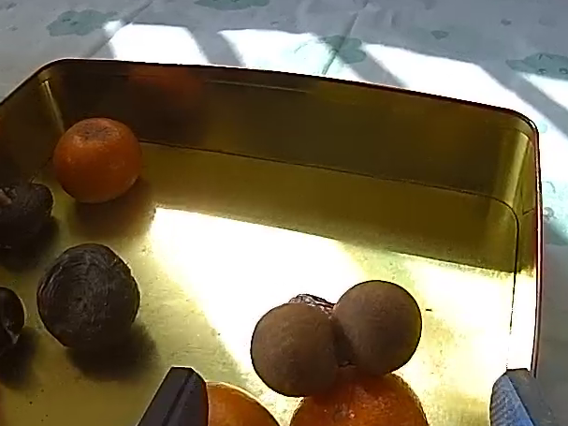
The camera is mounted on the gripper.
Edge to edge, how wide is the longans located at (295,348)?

about 1.0 in

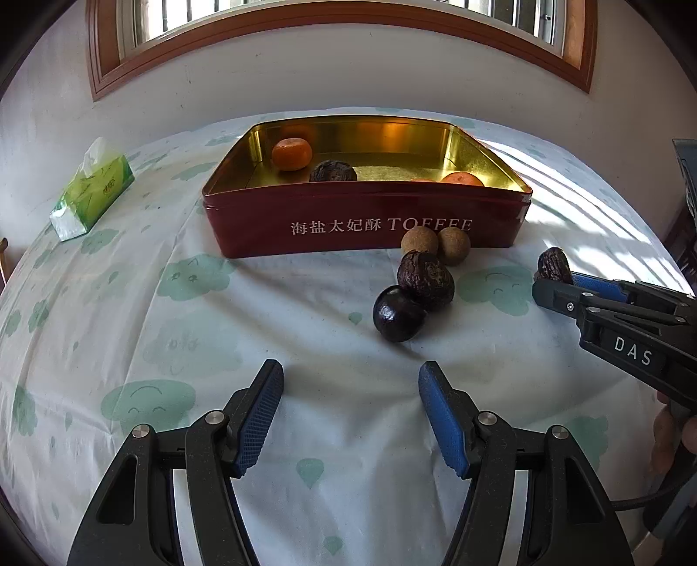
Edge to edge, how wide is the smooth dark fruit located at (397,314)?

about 0.9 in

